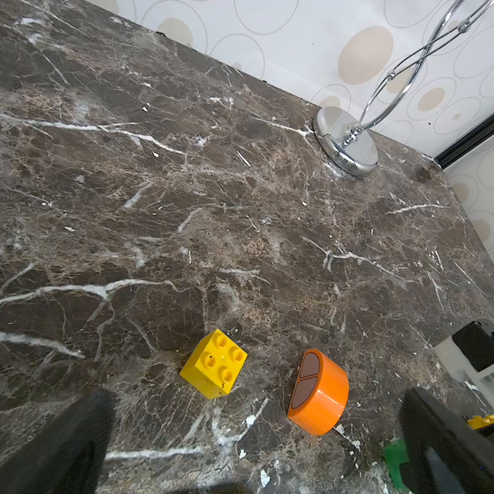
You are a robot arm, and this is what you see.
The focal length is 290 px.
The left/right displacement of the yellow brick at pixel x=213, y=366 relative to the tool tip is 2.9cm to the left.
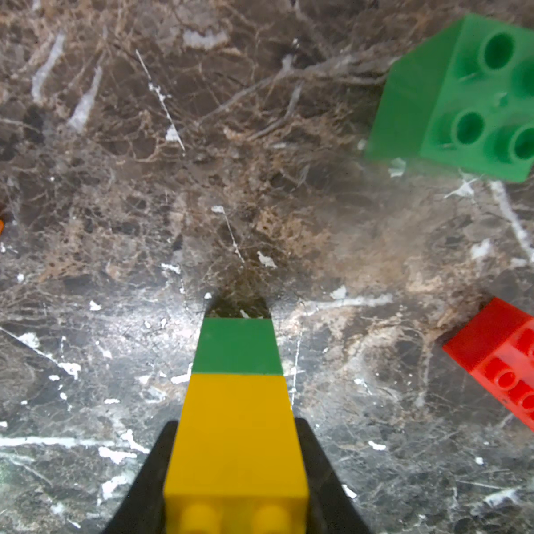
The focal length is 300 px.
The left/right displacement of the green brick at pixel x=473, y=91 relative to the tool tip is 6.0cm to the right.
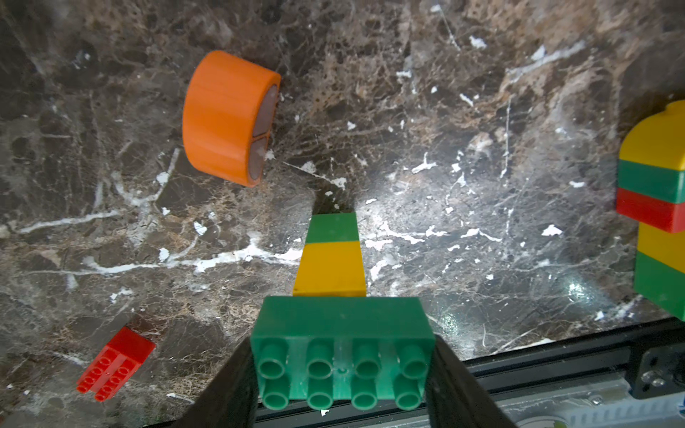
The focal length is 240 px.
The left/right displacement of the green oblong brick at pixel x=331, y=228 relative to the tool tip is 0.5cm to the left.
